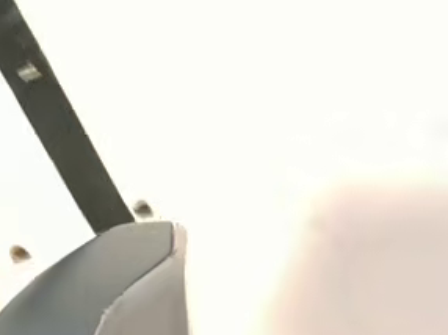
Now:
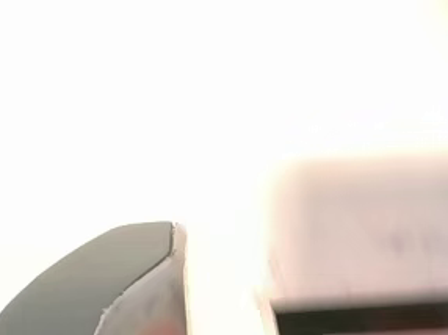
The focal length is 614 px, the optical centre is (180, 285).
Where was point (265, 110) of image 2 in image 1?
out of view
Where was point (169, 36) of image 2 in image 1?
out of view
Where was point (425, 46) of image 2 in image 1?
out of view
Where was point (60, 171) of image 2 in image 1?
out of view
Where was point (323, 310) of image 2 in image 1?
out of view
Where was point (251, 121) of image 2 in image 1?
out of view
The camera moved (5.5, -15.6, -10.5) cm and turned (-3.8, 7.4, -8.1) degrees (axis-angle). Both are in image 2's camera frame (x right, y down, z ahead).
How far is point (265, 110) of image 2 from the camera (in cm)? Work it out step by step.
Match in image 1: out of view, so can't triangulate
Depth by eye ≈ 19.4 cm
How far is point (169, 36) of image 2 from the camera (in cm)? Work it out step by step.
Match in image 1: out of view, so can't triangulate
Depth by eye ≈ 18.8 cm
